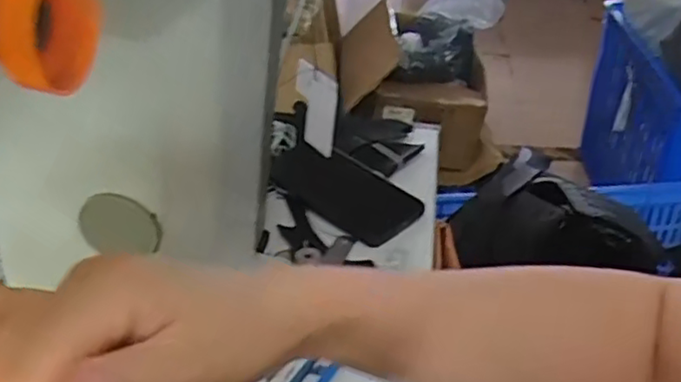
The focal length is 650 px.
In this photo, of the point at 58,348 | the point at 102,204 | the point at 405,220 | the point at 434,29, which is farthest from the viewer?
the point at 434,29

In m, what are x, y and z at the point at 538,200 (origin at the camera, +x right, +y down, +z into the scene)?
(0.221, 0.010, 0.727)

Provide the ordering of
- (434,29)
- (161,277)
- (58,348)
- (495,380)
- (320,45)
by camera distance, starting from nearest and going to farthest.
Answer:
(58,348), (161,277), (495,380), (320,45), (434,29)

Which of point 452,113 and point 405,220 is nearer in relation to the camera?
point 405,220

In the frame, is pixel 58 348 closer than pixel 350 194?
Yes

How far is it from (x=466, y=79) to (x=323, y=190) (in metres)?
1.316

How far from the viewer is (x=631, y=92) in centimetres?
175.5

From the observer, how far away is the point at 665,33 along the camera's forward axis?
166.0 centimetres

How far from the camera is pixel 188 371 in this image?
216mm

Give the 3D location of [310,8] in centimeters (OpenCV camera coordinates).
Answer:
(-8.4, -51.0, 182.6)

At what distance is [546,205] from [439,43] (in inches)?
50.26

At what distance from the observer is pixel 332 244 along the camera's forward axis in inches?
23.57

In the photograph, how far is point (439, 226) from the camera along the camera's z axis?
61.8 cm

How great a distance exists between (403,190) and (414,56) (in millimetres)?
1238

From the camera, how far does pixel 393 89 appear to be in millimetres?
1741

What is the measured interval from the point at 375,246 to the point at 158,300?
39.0 centimetres

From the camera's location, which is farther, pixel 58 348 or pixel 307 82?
pixel 307 82

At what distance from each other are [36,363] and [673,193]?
0.991m

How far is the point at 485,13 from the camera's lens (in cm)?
216.1

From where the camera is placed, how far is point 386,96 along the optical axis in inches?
67.23

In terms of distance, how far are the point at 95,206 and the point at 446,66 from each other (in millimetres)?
1617

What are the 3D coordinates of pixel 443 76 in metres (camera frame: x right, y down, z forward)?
(0.298, -0.330, 1.890)

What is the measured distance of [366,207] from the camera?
630mm
